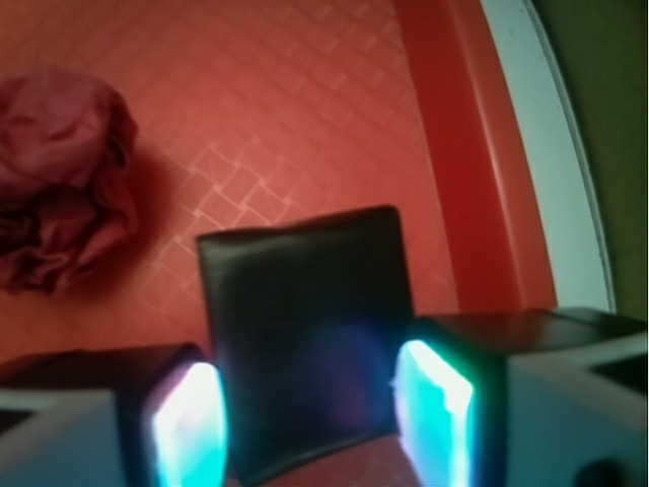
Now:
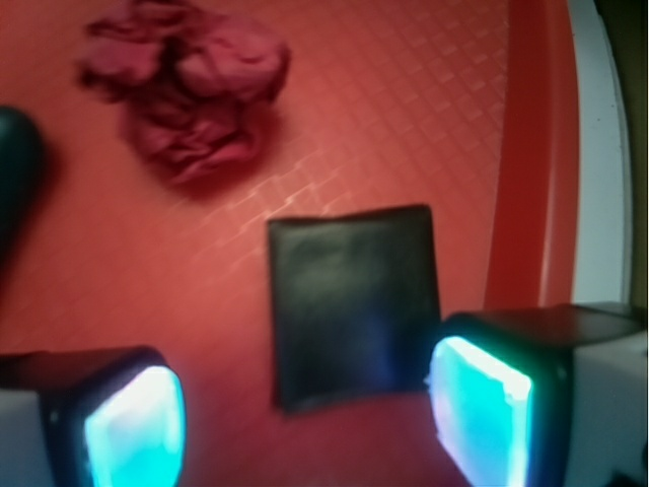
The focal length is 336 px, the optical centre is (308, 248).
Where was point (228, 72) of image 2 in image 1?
[37, 164]
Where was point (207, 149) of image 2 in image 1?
[68, 254]
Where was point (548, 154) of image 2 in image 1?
[473, 103]
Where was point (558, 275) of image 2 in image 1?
[527, 239]
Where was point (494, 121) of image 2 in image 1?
[401, 78]
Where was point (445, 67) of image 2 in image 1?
[326, 34]
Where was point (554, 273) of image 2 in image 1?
[522, 239]
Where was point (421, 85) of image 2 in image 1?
[306, 65]
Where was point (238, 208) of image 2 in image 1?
[147, 291]
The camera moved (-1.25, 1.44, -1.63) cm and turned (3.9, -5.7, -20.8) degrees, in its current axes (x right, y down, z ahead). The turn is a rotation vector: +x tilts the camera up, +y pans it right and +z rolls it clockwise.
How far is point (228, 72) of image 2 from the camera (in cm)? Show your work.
Same point in image 1: (37, 164)
Lens distortion: too large to triangulate
Depth by eye ~ 6.9 cm
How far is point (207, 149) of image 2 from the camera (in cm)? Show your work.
Same point in image 1: (68, 254)
Lens distortion: too large to triangulate
Depth by eye ~ 8.1 cm
